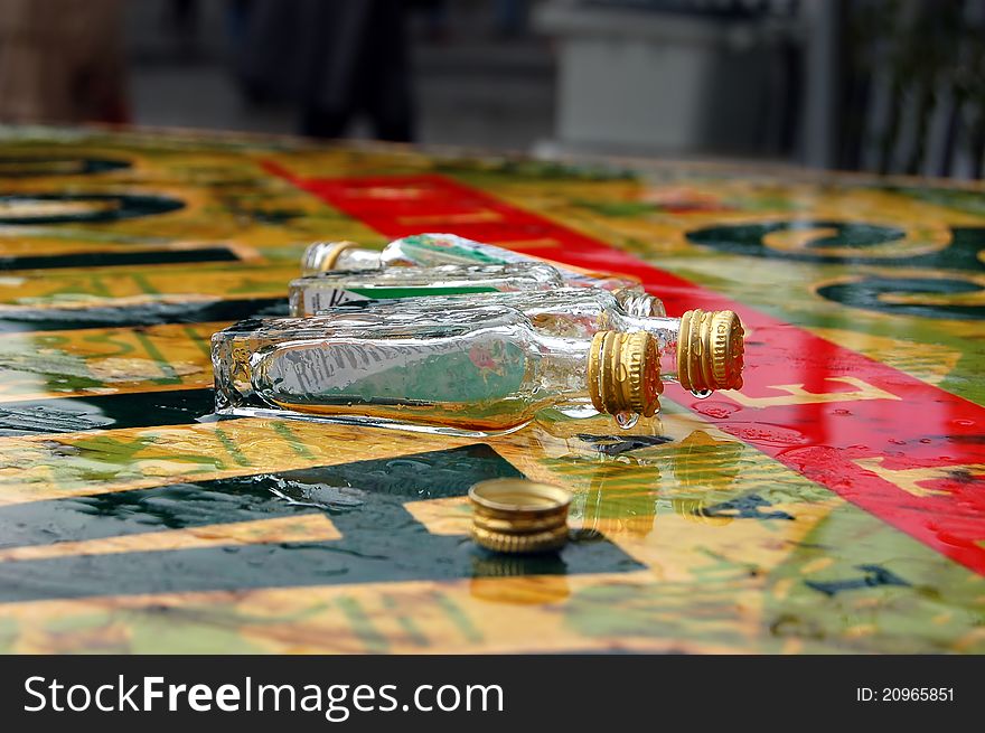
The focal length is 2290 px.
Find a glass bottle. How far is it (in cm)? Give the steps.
Pixel: (430, 369)
Edge pixels: (215, 366), (658, 376)
Apparent span = √((658 − 215)² + (376 − 366)²) = 443 px
Actual span ≈ 10.0 cm
Distance from the camera = focal length × actual span / apparent span = 2290 × 10.0 / 443 = 51.7 cm
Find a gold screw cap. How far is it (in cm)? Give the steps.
Pixel: (518, 516)
Edge pixels: (472, 510), (566, 520)
Apparent span = √((566 − 472)² + (520 − 510)²) = 95 px
Actual span ≈ 1.8 cm
Distance from the camera = focal length × actual span / apparent span = 2290 × 1.8 / 95 = 43.4 cm
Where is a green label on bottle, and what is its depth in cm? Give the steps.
Pixel: (397, 372)
Edge pixels: (261, 376), (525, 369)
Apparent span = √((525 − 261)² + (376 − 369)²) = 264 px
Actual span ≈ 5.9 cm
Distance from the camera = focal length × actual span / apparent span = 2290 × 5.9 / 264 = 51.2 cm
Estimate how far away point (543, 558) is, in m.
0.448
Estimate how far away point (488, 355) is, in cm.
50.5
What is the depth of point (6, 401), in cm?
54.6
